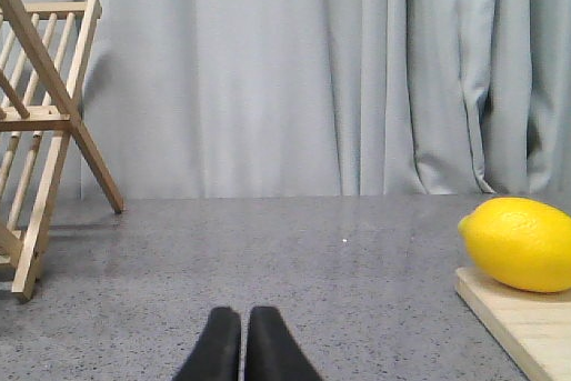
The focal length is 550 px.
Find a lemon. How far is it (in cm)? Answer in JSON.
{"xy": [530, 243], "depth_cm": 36.9}
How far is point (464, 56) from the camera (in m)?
0.708
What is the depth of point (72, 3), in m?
0.672
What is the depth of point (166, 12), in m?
0.732
